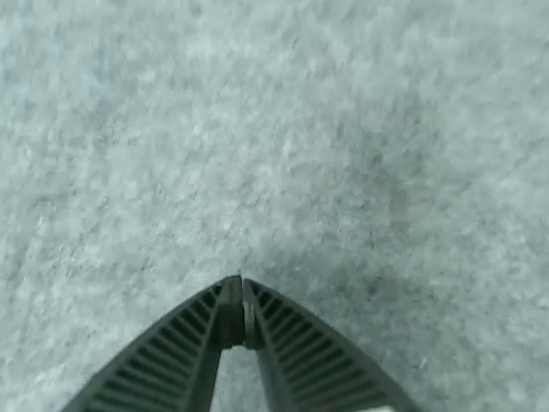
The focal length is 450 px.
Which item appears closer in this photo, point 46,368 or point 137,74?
point 46,368

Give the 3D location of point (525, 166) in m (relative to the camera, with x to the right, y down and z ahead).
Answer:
(0.107, -0.017, 0.193)

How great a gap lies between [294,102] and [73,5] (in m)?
0.106

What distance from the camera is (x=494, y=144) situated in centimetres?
19.5

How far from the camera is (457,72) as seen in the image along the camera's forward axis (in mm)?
204

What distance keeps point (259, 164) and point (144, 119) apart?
51mm

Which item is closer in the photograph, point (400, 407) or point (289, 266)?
point (400, 407)

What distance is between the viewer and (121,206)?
0.566 feet

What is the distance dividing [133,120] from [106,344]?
88mm

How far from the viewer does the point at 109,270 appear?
6.49 inches

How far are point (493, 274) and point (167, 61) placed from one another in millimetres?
160

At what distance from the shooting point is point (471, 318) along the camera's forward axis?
0.564 feet

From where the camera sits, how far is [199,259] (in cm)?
16.9

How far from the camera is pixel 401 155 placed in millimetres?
190

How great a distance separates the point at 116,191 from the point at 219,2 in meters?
0.099

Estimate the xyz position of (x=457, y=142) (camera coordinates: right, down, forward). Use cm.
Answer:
(7.8, -2.7, 19.4)

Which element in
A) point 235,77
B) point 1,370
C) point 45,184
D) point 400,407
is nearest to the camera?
point 400,407

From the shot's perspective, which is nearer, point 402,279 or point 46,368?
point 46,368

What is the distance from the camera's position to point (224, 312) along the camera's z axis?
0.383 feet

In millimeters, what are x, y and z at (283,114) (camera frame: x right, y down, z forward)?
(4, -39, 190)

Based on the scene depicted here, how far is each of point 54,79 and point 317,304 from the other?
14.1 cm

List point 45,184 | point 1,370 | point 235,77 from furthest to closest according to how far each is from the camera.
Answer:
point 235,77 > point 45,184 > point 1,370

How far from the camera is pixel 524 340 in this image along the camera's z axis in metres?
0.171
